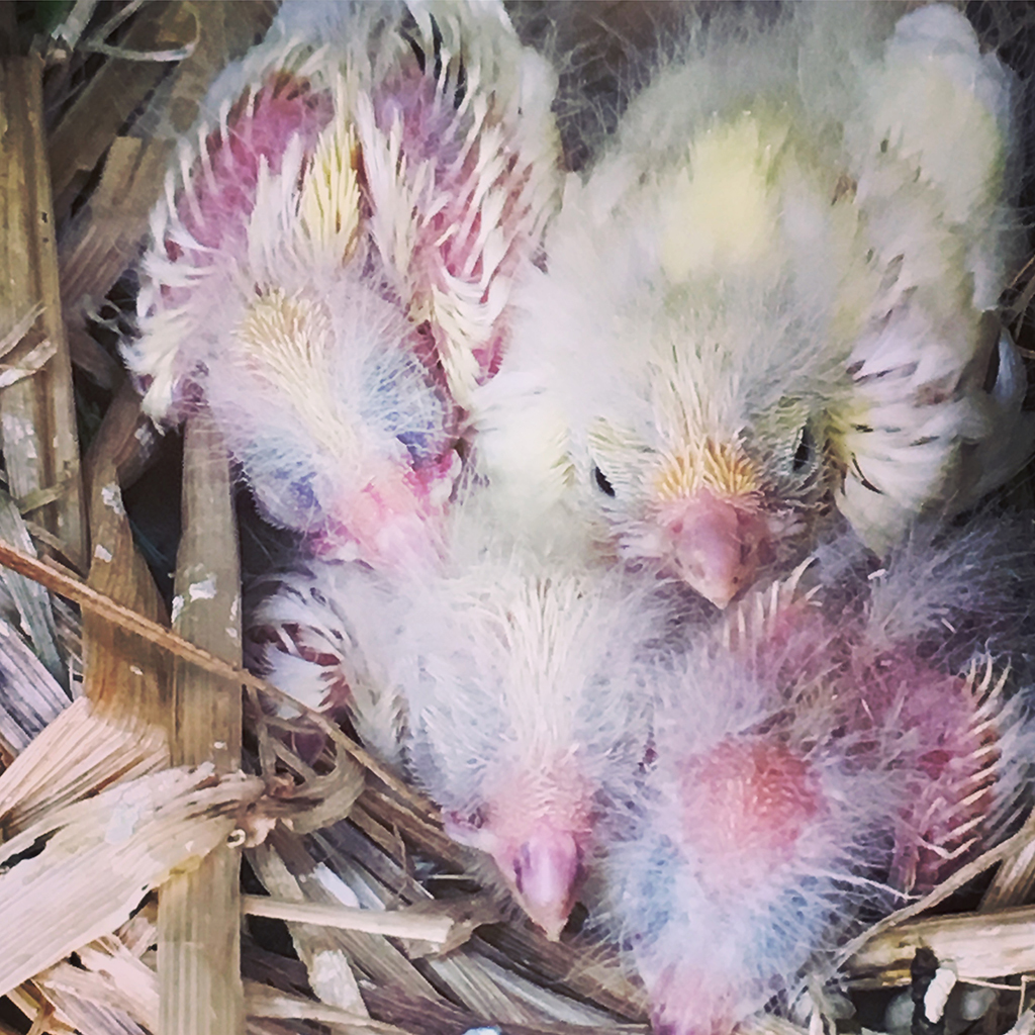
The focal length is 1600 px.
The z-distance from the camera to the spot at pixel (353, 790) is 15.6 cm.
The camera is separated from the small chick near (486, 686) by 15.4 cm.
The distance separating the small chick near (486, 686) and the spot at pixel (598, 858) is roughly 1.9 cm.
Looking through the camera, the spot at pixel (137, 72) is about 16.2 cm away.
